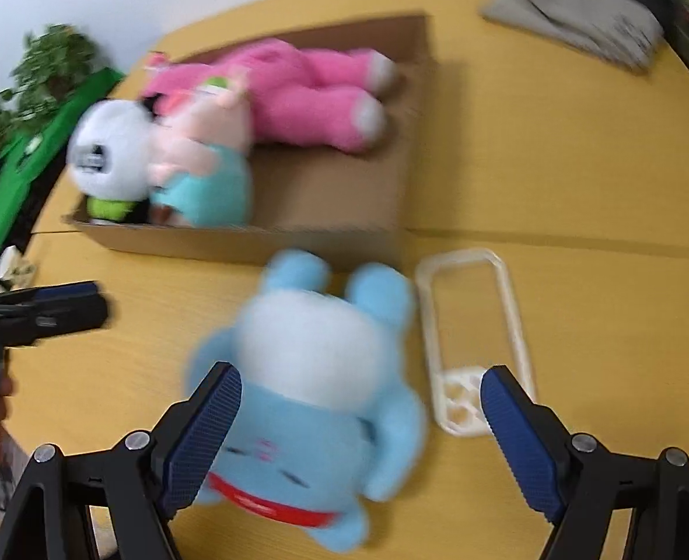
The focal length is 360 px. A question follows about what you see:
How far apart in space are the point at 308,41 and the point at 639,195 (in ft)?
1.56

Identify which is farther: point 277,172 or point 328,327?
point 277,172

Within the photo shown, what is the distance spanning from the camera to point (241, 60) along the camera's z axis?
34.4cm

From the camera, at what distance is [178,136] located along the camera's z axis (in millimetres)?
293

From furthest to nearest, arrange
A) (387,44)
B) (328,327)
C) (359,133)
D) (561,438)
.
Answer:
(387,44) > (359,133) > (328,327) > (561,438)

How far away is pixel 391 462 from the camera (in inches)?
8.32

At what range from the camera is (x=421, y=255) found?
31.2cm

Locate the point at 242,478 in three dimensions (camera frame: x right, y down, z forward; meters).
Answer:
(-0.062, 0.119, 0.186)

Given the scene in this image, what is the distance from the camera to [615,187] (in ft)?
0.93

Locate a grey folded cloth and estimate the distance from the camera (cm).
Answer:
[586, 11], 36.6 cm

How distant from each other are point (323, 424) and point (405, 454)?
61mm

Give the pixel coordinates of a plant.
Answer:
(43, 87)

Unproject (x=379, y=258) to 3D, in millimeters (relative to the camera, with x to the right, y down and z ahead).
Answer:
(29, -18, 297)

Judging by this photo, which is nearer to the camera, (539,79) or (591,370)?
(591,370)

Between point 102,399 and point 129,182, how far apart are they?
0.836ft

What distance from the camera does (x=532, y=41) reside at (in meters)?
0.41

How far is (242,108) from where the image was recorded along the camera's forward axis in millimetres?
328

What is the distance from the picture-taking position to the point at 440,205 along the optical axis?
12.93 inches

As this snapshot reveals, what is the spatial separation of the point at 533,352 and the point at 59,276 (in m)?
0.67
